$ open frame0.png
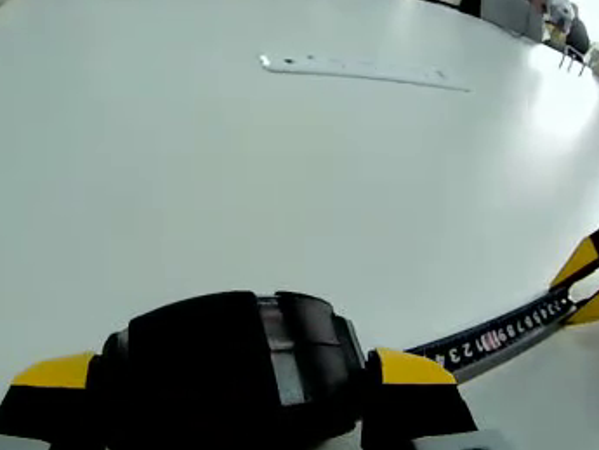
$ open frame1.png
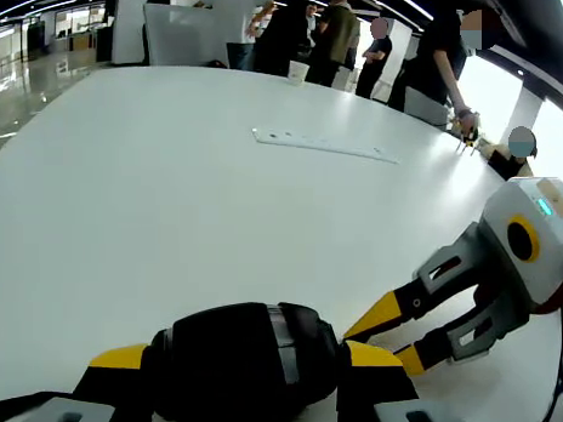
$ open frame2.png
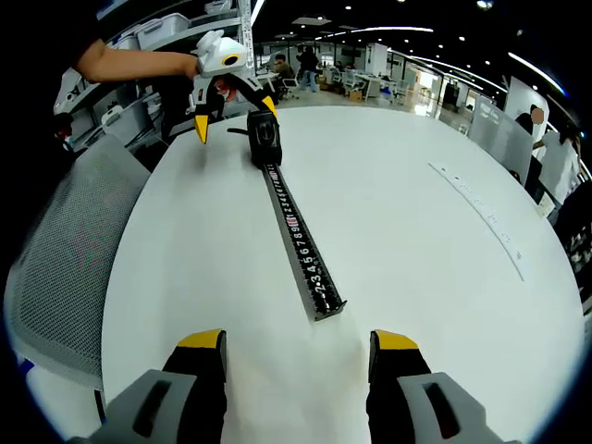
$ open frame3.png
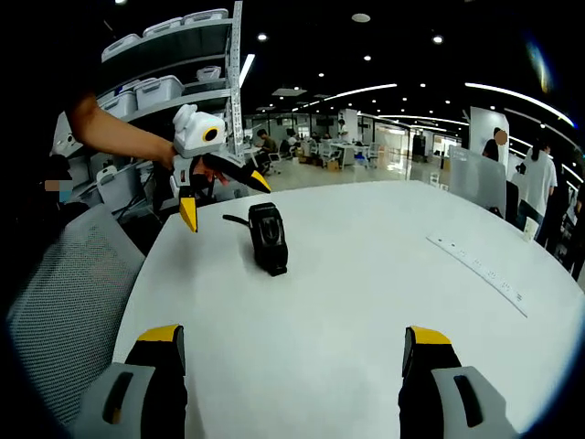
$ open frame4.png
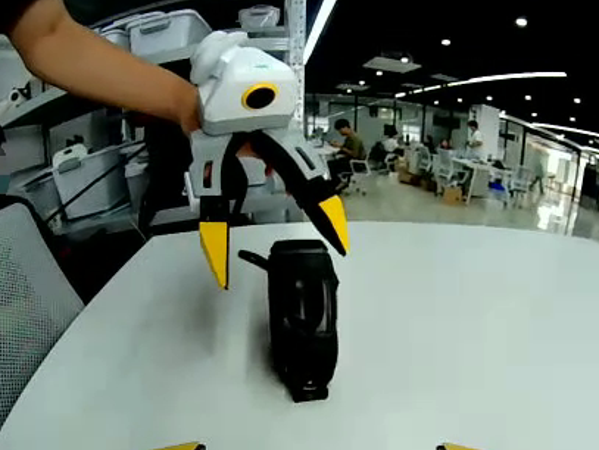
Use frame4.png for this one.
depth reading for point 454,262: 0.402 m
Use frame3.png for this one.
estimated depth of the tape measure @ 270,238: 0.268 m
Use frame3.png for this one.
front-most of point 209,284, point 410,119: point 209,284
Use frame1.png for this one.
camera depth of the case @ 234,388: 0.066 m
